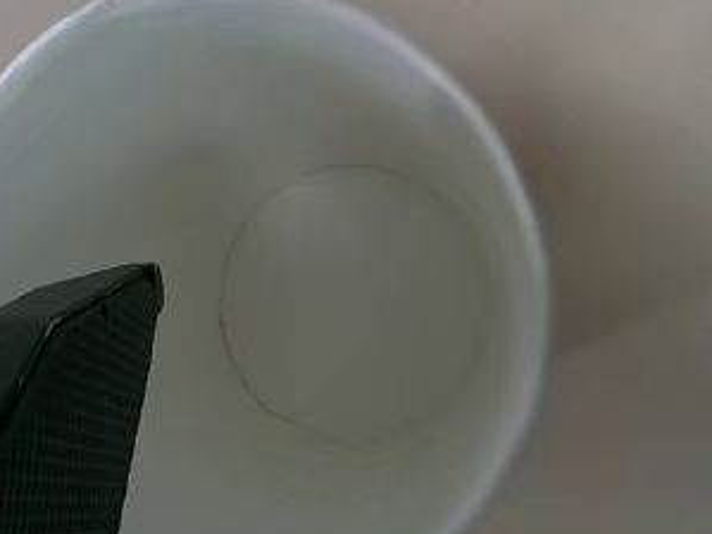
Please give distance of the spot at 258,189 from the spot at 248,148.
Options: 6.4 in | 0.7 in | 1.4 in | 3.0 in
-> 0.7 in
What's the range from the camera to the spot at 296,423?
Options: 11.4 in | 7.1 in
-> 7.1 in
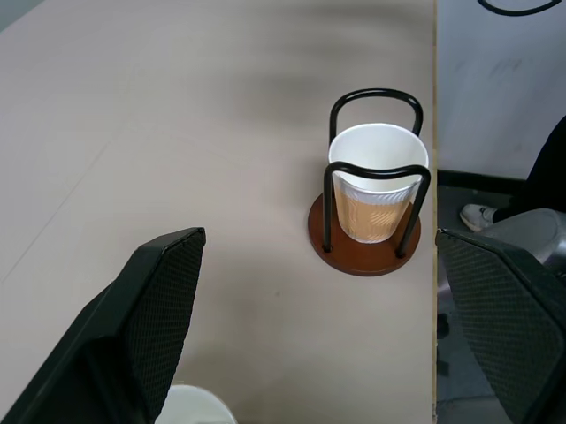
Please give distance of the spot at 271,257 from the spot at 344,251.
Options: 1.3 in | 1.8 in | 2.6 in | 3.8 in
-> 2.6 in
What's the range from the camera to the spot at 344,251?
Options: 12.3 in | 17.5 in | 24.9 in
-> 12.3 in
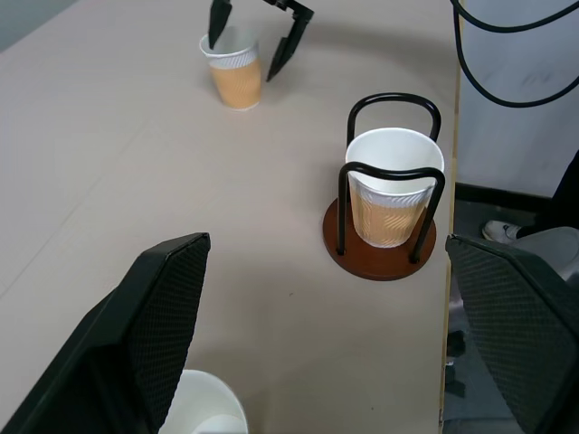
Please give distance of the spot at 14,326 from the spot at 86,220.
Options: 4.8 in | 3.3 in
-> 4.8 in
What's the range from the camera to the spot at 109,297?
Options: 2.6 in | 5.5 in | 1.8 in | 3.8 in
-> 2.6 in
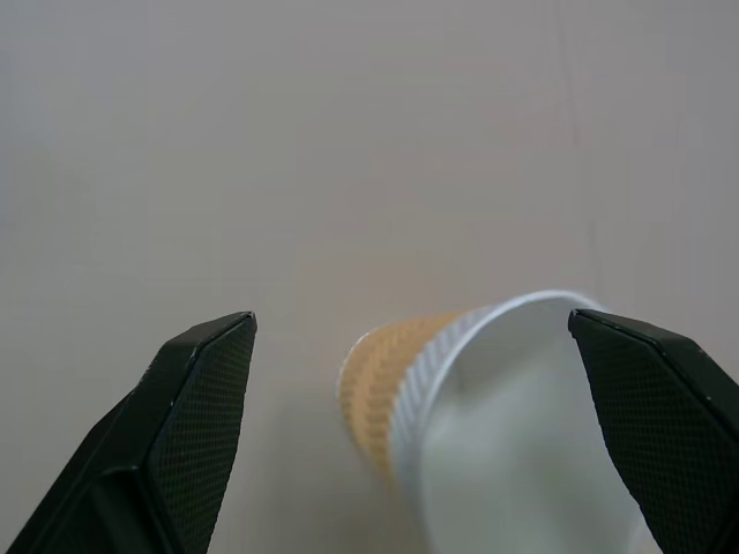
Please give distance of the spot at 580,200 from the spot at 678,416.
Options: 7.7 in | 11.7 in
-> 7.7 in
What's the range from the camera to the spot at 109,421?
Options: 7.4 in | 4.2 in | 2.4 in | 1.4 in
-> 2.4 in
